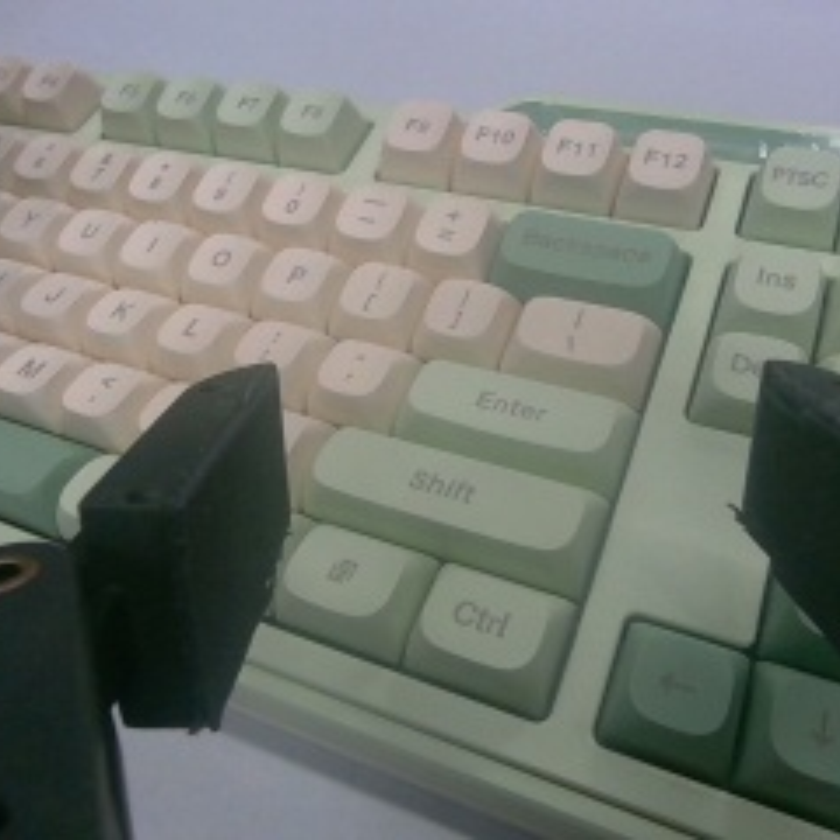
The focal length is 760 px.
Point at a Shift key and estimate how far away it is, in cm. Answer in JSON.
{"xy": [488, 516], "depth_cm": 12.1}
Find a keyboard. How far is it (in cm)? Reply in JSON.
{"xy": [519, 278], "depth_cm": 15.0}
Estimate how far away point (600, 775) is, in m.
0.10
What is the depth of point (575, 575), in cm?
11.8
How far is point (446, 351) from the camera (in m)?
0.15
